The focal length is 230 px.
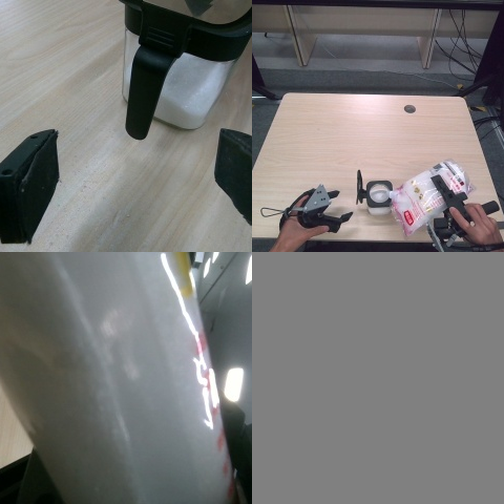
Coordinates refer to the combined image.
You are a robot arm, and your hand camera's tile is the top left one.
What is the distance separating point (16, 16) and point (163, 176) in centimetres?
26.7

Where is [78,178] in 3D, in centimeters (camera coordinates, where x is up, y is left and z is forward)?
(-3.5, 3.2, 15.2)

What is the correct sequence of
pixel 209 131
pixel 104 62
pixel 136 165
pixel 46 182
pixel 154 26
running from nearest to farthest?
pixel 46 182, pixel 154 26, pixel 136 165, pixel 209 131, pixel 104 62

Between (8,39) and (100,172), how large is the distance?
0.194 metres

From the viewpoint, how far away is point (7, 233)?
0.067 m

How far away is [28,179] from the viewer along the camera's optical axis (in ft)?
0.230

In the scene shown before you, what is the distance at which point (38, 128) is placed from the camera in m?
0.176

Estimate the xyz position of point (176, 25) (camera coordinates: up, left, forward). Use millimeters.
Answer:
(47, -24, 106)

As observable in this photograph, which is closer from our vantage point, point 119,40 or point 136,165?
point 136,165

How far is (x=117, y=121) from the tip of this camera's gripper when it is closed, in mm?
72

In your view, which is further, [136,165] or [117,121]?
[117,121]

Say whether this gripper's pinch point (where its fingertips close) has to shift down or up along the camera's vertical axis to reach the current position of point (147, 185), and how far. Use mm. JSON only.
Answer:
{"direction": "down", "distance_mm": 32}

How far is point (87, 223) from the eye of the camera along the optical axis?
0.443 feet

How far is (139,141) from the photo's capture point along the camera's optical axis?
172 mm

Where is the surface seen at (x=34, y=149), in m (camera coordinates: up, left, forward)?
(-0.008, 0.032, 0.078)

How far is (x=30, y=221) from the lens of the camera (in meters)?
0.071

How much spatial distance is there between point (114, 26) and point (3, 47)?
126 millimetres

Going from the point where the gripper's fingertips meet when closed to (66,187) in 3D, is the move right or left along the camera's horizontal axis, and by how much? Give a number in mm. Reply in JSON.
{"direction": "left", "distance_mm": 45}

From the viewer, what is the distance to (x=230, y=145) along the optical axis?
0.092 metres

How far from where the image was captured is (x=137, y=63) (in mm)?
115

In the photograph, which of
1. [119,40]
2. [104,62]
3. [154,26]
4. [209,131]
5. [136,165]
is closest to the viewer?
[154,26]

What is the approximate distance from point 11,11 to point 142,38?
25.4 centimetres

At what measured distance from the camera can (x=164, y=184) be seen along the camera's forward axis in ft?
0.500

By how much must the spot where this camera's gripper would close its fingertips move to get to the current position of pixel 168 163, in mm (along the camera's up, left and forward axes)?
(-19, -23, 48)

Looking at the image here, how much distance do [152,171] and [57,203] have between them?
6.6 centimetres

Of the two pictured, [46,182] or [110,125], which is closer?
[46,182]

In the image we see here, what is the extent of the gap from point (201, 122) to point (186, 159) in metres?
0.031
